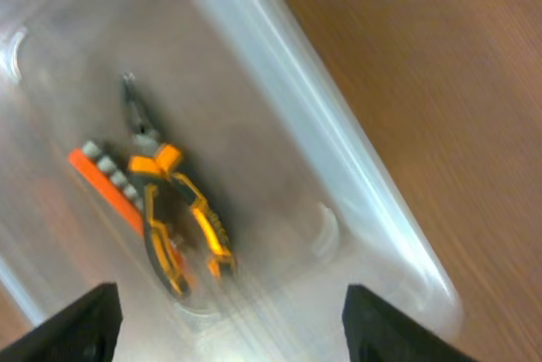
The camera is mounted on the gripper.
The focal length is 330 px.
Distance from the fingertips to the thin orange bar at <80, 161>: 19.4 centimetres.
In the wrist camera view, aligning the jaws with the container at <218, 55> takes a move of 0.9 centimetres left and 5.4 centimetres up.
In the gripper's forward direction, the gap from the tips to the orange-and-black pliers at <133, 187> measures 14.3 centimetres.
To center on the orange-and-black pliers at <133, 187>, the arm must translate left.
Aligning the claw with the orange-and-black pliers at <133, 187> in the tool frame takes 7.0 centimetres left and 3.3 centimetres down.
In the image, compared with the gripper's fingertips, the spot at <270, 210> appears higher.
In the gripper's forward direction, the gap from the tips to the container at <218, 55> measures 19.3 centimetres.
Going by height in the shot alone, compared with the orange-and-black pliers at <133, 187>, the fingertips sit lower.
